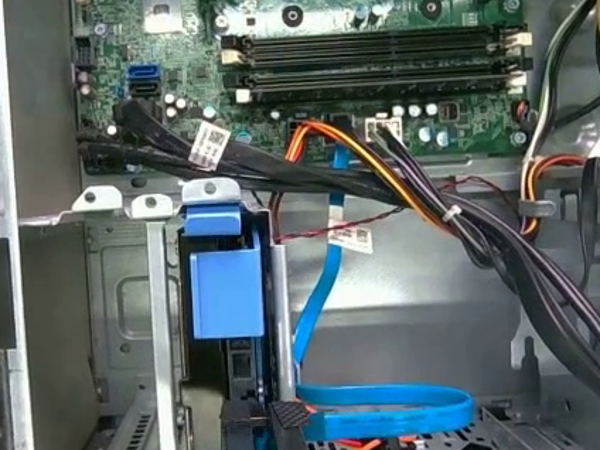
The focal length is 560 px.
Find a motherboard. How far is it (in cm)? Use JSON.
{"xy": [251, 0], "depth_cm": 30.5}
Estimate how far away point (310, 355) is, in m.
0.33
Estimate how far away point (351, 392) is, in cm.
21.9
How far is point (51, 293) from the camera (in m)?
0.25
